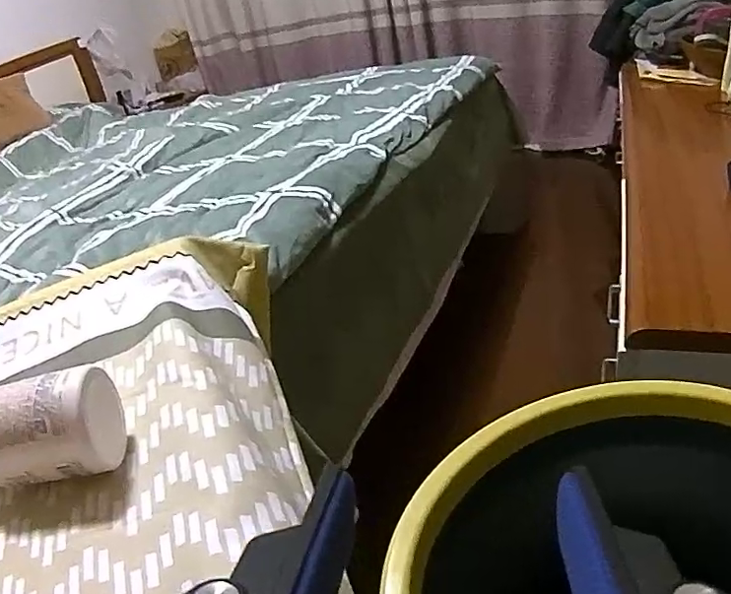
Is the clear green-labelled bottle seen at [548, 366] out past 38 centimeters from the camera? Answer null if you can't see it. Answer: null
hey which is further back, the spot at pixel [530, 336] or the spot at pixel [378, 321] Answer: spot at pixel [530, 336]
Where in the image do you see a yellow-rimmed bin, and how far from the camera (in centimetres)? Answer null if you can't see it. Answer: [658, 400], 28.3 centimeters
